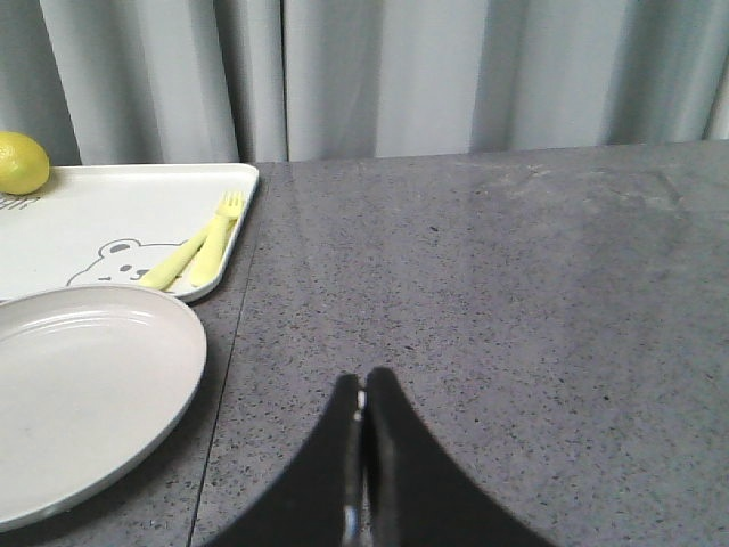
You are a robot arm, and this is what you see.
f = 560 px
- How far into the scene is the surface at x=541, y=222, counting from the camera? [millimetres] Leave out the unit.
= 541
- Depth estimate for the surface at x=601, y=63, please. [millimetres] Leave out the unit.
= 665
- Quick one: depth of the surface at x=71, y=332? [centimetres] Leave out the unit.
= 41
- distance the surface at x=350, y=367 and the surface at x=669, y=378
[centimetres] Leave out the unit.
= 20
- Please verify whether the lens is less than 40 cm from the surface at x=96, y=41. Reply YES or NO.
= NO
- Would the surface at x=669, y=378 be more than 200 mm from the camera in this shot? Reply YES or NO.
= YES
